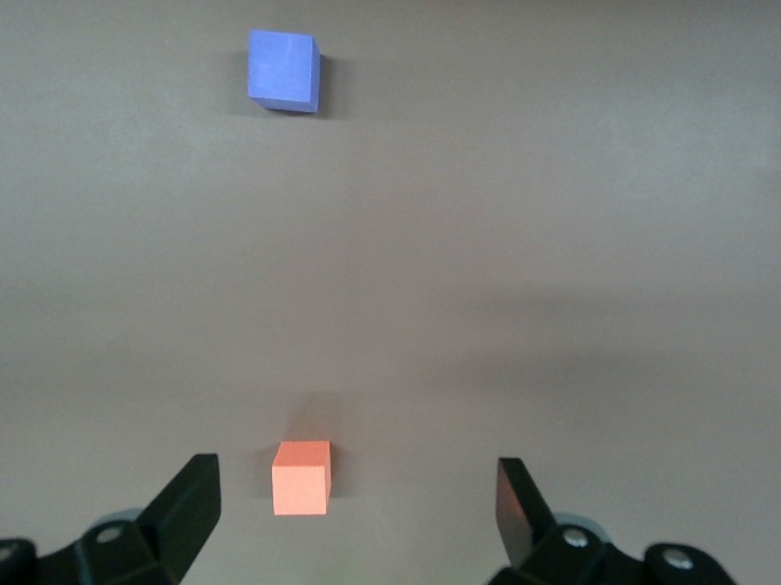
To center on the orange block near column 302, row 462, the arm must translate left.
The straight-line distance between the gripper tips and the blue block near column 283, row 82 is 40.0 cm.
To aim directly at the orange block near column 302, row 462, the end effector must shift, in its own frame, down.
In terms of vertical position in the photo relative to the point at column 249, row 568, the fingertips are further up.
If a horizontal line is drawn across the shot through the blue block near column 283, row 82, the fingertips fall below it.
